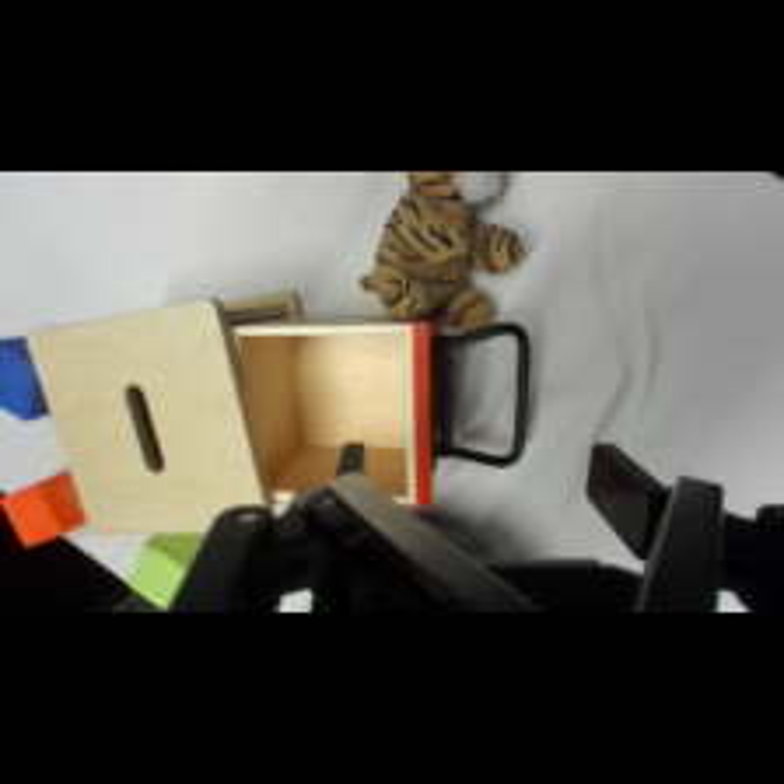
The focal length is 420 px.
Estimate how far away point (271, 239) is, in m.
0.346
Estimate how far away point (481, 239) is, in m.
0.282
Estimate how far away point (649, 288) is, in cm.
28.8
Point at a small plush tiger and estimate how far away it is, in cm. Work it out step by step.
Position in the image: (432, 243)
Edge pixels: (393, 220), (504, 272)
Apparent span = sqrt((504 - 393)^2 + (272 - 220)^2) = 123 px
Physical span ≈ 8.2 cm
Depth = focal length * physical span / apparent span = 420 * 8.2 / 123 = 28.0 cm
